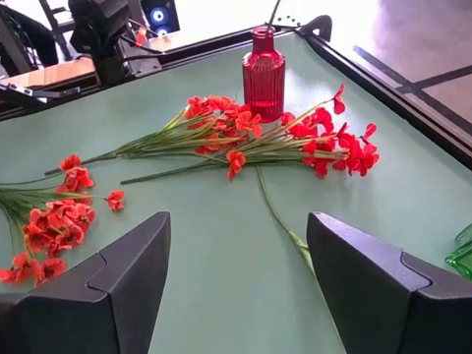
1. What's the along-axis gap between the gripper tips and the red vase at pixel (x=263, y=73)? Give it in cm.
35.5 centimeters
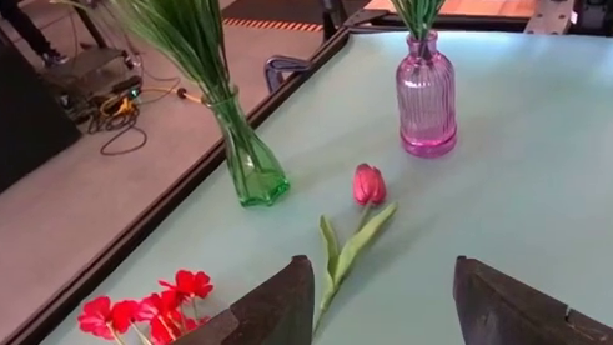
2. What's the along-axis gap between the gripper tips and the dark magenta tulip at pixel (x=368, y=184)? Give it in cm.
29.4 centimeters
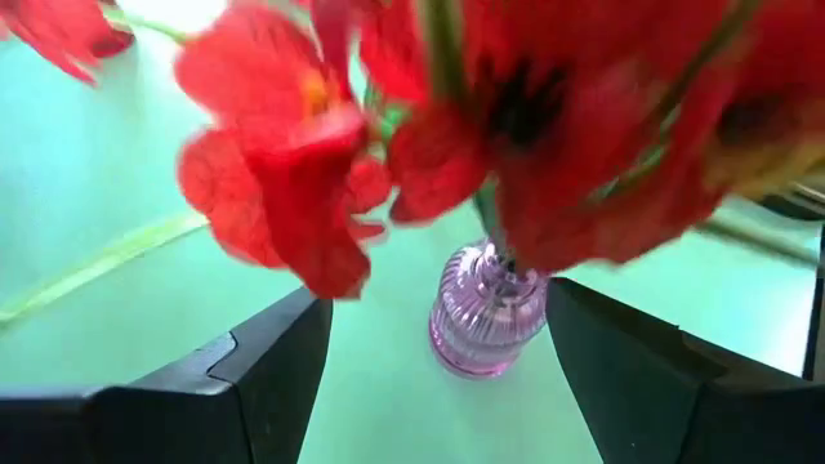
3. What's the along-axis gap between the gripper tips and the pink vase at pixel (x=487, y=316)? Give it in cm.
8.7 centimeters
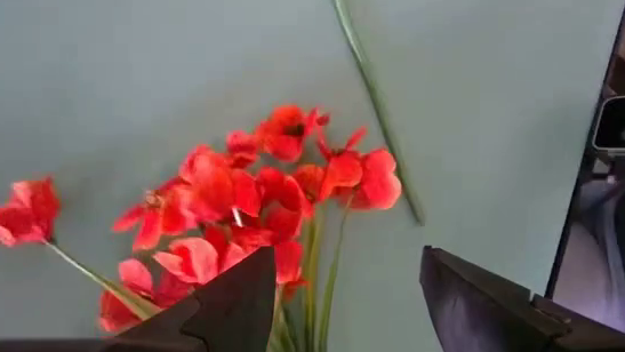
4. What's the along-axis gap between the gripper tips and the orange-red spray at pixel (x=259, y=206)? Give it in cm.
2.1 centimeters
